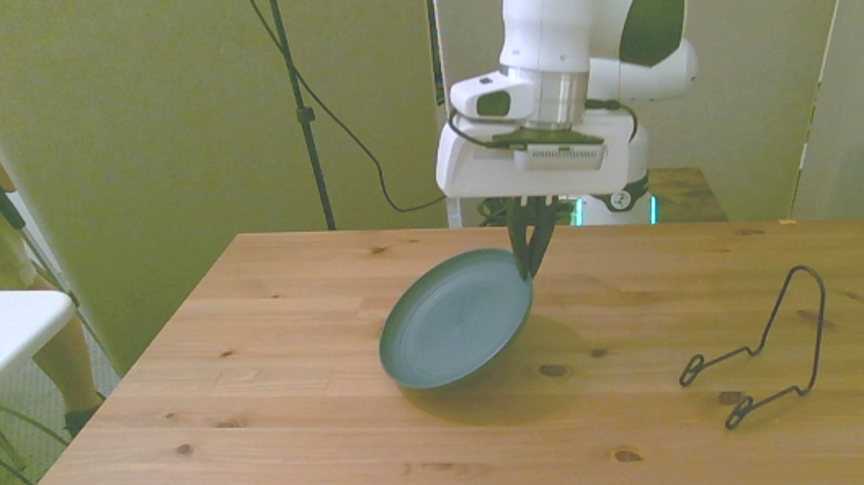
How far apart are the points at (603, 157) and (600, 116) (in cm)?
4.1
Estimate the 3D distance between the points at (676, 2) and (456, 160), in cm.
26.3
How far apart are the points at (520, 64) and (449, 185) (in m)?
0.130
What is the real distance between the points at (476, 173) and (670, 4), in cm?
24.8
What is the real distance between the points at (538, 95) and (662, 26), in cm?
14.7
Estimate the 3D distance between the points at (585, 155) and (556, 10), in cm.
15.0
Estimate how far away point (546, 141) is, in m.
0.618
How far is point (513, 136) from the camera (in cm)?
61.6
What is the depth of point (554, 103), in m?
0.591
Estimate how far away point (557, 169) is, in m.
0.648
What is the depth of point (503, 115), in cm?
59.0
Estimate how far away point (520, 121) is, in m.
0.595
